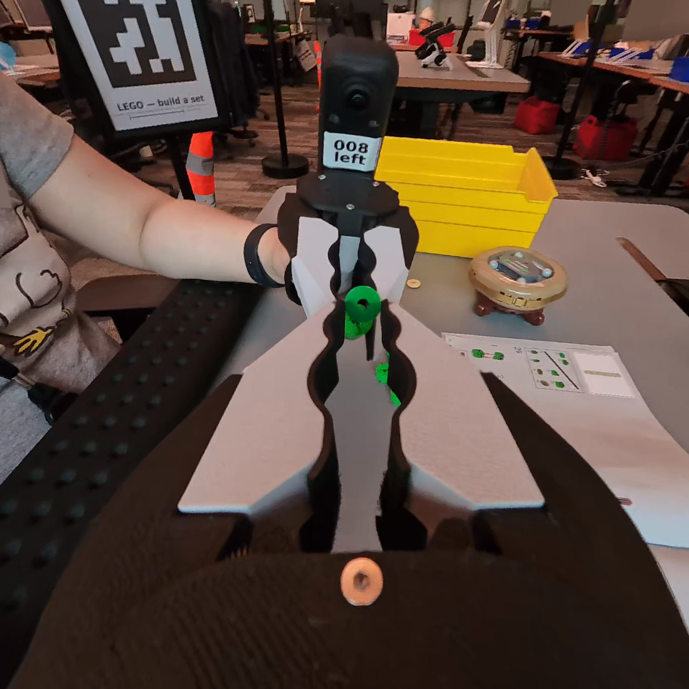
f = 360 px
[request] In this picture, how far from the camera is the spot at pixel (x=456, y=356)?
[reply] about 9.9 centimetres
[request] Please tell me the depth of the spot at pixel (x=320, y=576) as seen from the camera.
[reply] about 5.2 centimetres
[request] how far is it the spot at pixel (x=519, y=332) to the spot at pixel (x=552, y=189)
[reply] about 19.2 centimetres
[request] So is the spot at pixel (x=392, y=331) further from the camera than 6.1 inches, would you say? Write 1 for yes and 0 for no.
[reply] 0
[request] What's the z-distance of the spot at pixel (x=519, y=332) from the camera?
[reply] about 37.6 centimetres
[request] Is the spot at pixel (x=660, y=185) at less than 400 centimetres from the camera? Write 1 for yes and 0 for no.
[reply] 1
